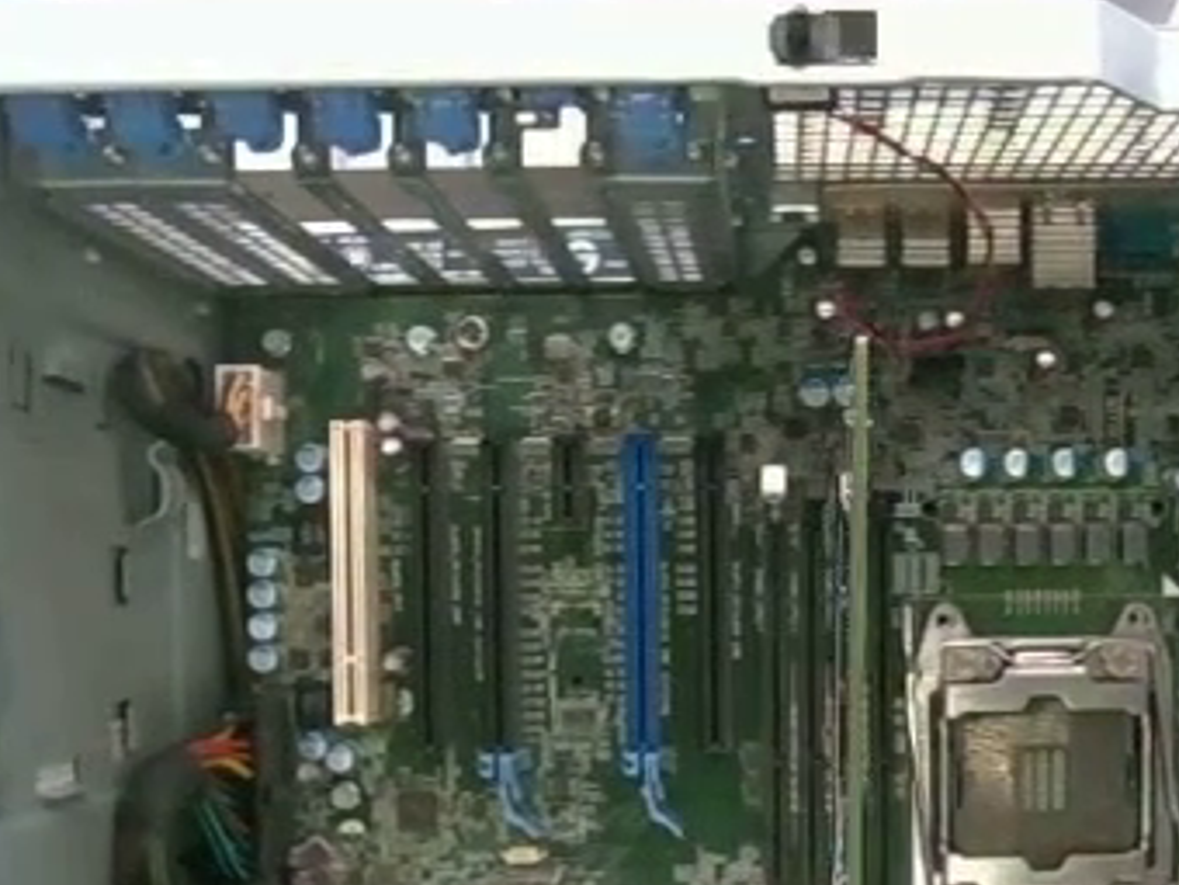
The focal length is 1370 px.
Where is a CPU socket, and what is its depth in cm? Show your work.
Location: (1045, 806)
Endpoints: (914, 781), (1174, 776)
Span in the image = √((1174 - 914)² + (781 - 776)²) = 260 px
True span ≈ 7.6 cm
Depth = focal length · true span / span in the image = 1370 · 7.6 / 260 = 40.0 cm
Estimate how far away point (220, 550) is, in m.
0.39
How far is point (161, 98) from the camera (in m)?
0.27
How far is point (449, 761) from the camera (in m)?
0.40
